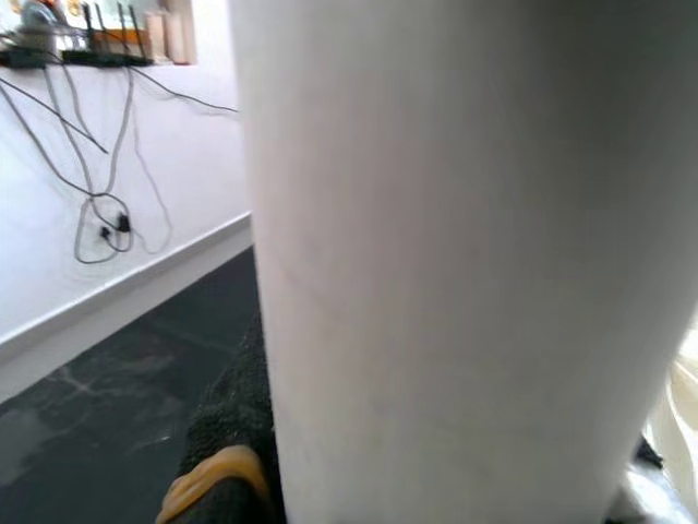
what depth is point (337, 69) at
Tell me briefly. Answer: Looks like 1.7 in.
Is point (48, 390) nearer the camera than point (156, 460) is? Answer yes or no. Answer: no
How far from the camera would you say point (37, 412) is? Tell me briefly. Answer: 11.8 in.
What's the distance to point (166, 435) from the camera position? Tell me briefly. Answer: It's about 11.4 in away.
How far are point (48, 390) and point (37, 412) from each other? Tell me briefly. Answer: Around 0.8 in.
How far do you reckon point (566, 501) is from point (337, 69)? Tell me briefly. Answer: Looks like 2.5 in.
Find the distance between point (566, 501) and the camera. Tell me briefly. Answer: Estimated at 2.4 in.
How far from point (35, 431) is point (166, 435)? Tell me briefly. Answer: Straight line: 3.2 in.
